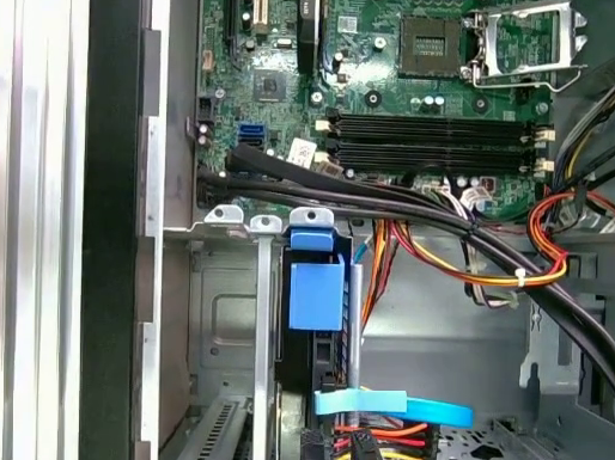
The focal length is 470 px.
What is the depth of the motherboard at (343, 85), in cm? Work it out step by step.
Real span ~ 24.3 cm
Opposite edges: (199, 79), (550, 95)
Span in the image = sqrt((550 - 199)**2 + (95 - 79)**2) = 351 px
Depth = focal length * real span / span in the image = 470 * 24.3 / 351 = 32.5 cm
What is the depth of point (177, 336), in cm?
29.8
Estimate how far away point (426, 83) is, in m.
0.33
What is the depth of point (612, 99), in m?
0.31
